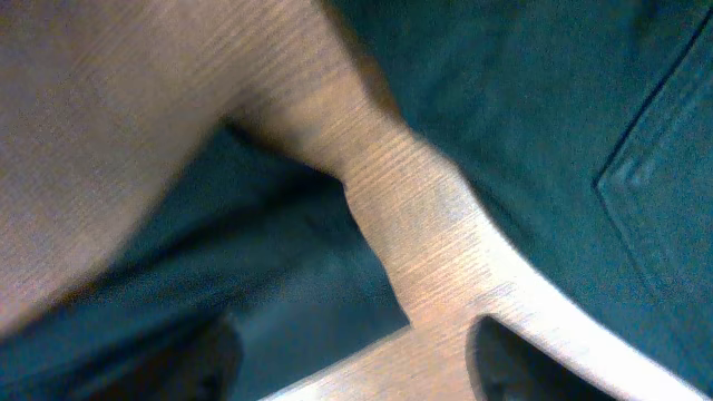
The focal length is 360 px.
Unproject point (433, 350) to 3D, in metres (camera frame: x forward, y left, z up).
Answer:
(0.167, -0.037, -0.070)

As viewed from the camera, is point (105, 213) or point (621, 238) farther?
point (105, 213)

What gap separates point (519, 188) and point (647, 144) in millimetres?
43

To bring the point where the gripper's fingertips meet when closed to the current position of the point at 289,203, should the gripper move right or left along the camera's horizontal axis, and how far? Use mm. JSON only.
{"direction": "left", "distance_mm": 26}

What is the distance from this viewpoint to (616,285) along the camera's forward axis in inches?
5.59

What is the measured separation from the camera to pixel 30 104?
0.461 feet

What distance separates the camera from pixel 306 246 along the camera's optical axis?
6.01 inches

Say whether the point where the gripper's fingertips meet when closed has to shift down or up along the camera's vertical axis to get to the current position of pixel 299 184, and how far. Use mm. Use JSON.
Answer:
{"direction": "up", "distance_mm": 41}

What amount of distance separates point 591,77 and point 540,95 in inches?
0.63

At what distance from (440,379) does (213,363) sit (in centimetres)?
12.8

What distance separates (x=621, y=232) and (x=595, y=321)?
0.151 feet

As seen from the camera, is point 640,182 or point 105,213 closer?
point 640,182

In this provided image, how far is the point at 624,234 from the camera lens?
0.435ft

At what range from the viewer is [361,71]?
130 mm

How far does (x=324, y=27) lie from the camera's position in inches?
4.97

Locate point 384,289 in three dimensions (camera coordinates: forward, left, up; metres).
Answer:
(0.157, -0.014, -0.039)

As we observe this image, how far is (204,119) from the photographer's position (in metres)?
0.139

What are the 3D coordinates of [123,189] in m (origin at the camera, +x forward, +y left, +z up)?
(0.150, 0.096, 0.004)

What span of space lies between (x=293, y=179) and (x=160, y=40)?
0.070m

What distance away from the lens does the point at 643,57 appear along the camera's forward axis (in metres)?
0.113

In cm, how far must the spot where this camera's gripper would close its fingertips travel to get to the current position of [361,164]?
6.7

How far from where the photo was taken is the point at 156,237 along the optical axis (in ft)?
0.513

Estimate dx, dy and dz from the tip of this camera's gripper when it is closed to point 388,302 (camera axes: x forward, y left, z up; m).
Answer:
(0.064, -0.016, -0.011)

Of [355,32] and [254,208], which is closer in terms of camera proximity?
[355,32]

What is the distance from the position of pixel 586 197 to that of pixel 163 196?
0.539 ft
